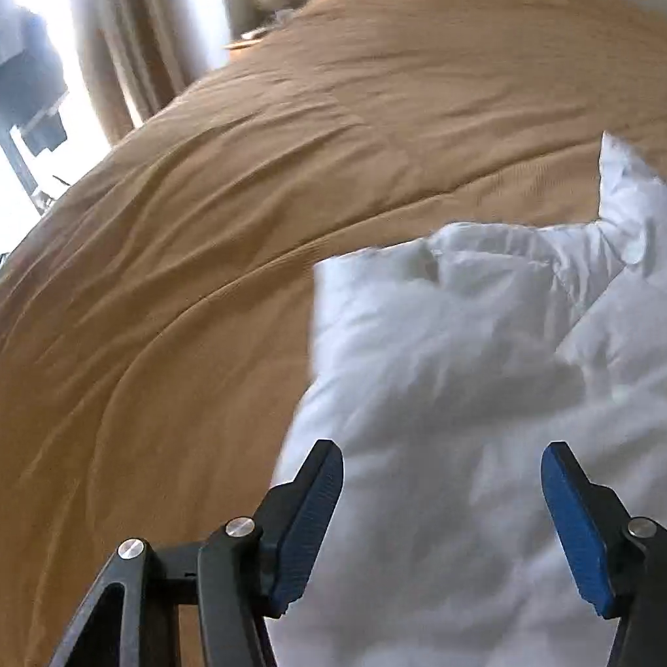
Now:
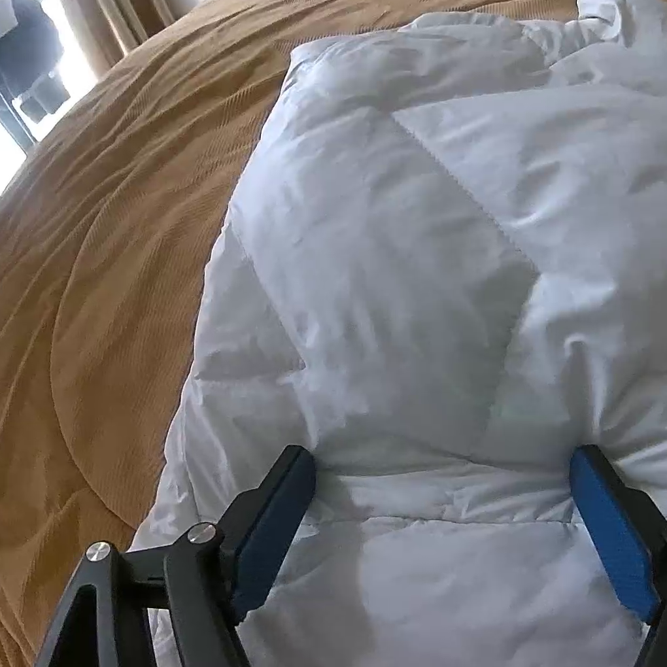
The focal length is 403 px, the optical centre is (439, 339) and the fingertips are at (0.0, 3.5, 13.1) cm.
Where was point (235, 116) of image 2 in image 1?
[256, 302]
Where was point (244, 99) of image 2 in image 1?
[262, 281]
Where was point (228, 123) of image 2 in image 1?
[253, 308]
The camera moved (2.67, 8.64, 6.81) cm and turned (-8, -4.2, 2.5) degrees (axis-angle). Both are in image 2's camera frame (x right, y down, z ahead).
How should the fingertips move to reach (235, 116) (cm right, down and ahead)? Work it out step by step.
Match in image 1: (256, 302)
Lens distortion: too large to triangulate
Estimated depth: about 19.2 cm
Right of the camera: about -12.3 cm
Down from the camera: about -13.5 cm
Offset = (right, down, depth) - fingertips = (-12.3, -13.5, 19.2) - (0.0, 3.5, 13.1) = (-12.3, -17.0, 6.1) cm
Between the fingers? no
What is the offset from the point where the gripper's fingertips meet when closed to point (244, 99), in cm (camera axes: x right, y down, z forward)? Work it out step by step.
Match in image 1: (262, 281)
Lens distortion: too large to triangulate
Estimated depth: about 19.8 cm
Right of the camera: about -12.3 cm
Down from the camera: about -15.1 cm
Offset = (right, down, depth) - fingertips = (-12.3, -15.1, 19.8) - (0.0, 3.5, 13.1) = (-12.3, -18.6, 6.7) cm
Between the fingers? no
